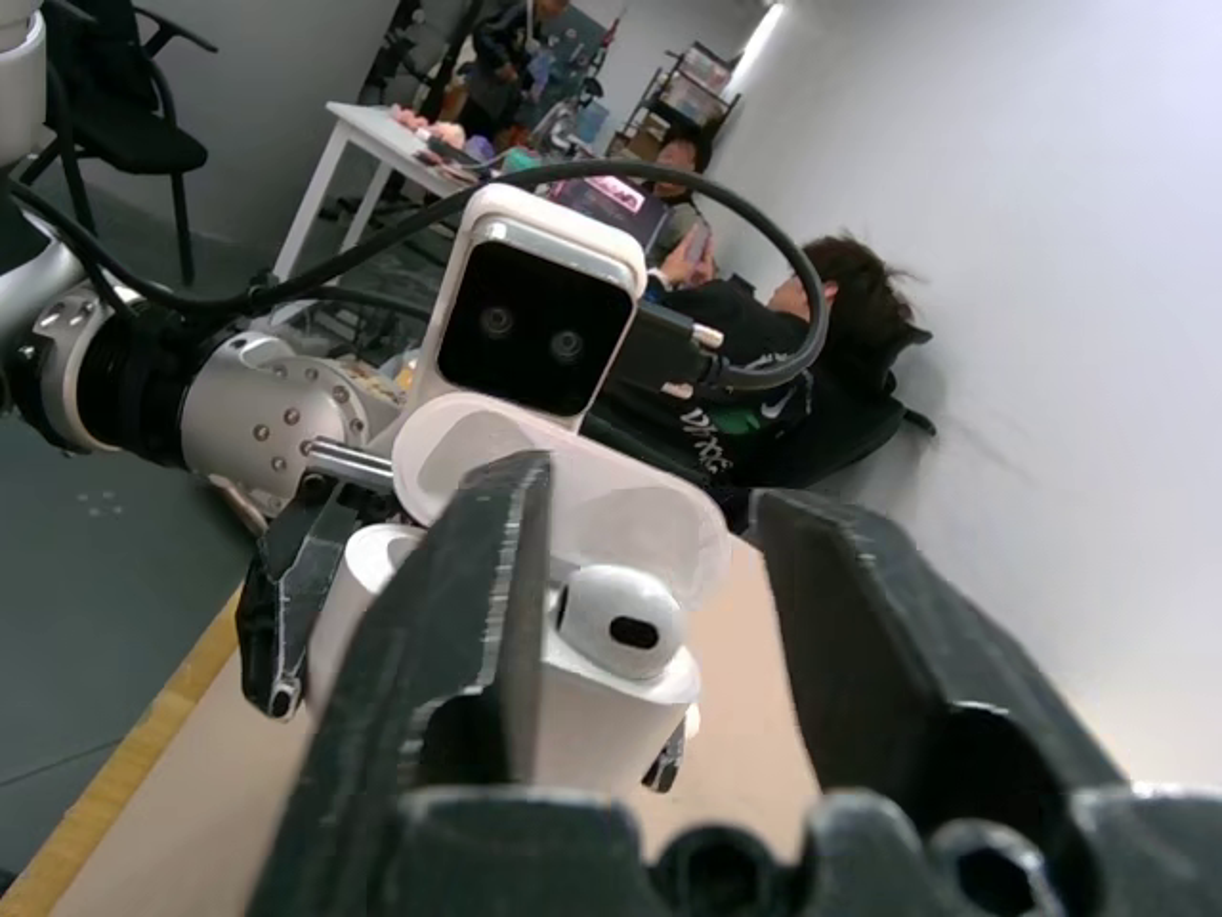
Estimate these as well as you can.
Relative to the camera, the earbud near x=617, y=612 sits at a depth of 103 mm.
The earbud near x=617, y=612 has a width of 17 mm.
